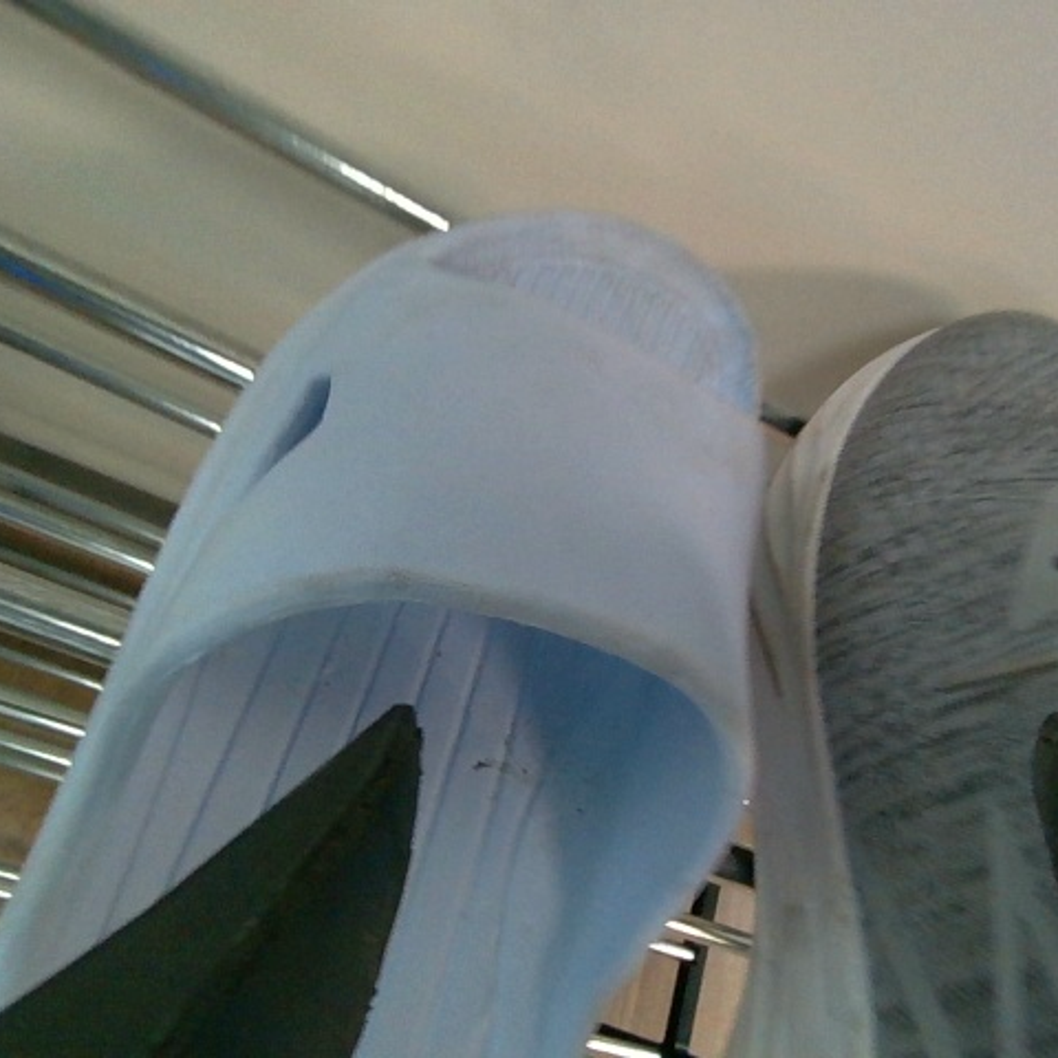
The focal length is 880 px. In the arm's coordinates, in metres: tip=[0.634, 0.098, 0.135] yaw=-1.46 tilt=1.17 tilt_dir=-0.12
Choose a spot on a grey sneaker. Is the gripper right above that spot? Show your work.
Grey sneaker: pixel (973, 578)
Going straight down, the gripper lands at: (522, 854)
Error right in the picture: about 0.064 m
Error up in the picture: about 0.046 m
Picture right, in the arm's axes = (cos(yaw), sin(yaw)) = (cos(-1.46), sin(-1.46)) = (0.111, -0.994)
Picture up, in the arm's axes = (-sin(yaw), cos(yaw)) = (0.994, 0.111)
Move = error right * picture right + error up * picture up = 0.064 * (0.111, -0.994) + 0.046 * (0.994, 0.111) = (0.053, -0.059) m
Target = tip + move = (0.634, 0.098) + (0.053, -0.059) = (0.687, 0.039) m
Distance to move = sqrt(0.053^2 + (-0.059)^2) = 0.079 m
Lined up (within 0.02 m)? 0.079 >= 0.02, so no
